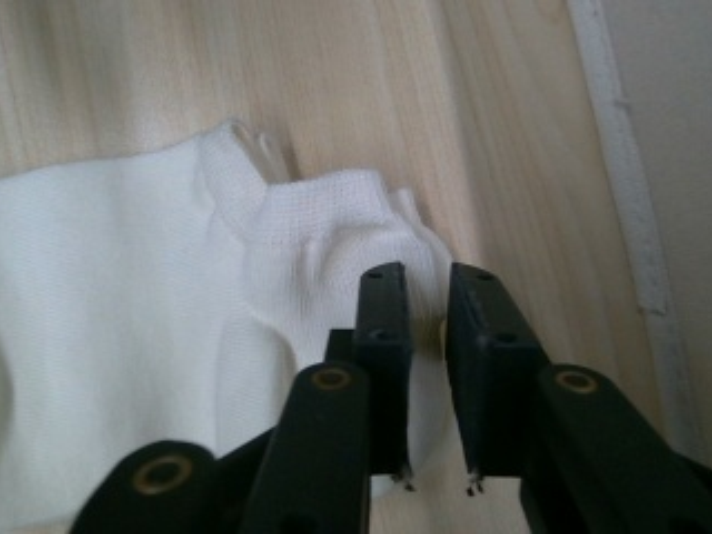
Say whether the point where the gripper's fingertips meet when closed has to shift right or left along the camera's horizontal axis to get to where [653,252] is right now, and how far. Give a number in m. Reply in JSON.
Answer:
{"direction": "right", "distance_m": 0.061}

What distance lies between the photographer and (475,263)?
0.128 meters

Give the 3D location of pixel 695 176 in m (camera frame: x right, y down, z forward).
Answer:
(0.072, -0.019, 0.099)

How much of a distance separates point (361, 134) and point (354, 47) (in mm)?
25

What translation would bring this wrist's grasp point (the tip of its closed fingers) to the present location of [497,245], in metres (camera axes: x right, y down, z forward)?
(0.024, -0.012, 0.016)

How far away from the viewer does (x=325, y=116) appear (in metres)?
0.133

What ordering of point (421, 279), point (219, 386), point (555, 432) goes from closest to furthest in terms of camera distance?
point (555, 432)
point (421, 279)
point (219, 386)

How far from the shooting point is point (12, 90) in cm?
13.9

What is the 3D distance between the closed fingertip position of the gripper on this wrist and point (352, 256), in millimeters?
22

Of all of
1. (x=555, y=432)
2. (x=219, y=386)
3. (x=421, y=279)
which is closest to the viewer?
(x=555, y=432)

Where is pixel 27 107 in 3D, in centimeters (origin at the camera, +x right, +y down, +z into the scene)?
(-9.1, -4.4, 13.8)

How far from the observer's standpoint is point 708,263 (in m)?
0.100

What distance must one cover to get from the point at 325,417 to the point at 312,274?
0.042 meters

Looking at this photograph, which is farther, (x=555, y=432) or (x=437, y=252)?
(x=437, y=252)

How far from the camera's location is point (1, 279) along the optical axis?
0.134 metres

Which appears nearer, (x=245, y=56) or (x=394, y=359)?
(x=394, y=359)

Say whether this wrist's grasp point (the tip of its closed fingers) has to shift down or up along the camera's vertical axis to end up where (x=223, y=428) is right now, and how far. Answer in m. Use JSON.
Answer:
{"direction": "down", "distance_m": 0.027}

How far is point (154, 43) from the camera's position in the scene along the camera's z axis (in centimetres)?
13.8

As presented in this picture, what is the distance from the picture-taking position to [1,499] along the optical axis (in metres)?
0.129

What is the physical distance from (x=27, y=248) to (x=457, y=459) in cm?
12.8

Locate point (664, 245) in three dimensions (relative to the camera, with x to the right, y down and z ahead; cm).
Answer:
(7.6, -0.5, 11.4)

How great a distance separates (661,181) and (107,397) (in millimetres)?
150

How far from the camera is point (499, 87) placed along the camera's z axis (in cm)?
13.1

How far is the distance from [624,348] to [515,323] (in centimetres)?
6.8

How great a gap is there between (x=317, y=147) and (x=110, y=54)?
0.212 ft

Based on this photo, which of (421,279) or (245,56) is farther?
(245,56)

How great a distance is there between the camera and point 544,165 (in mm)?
129
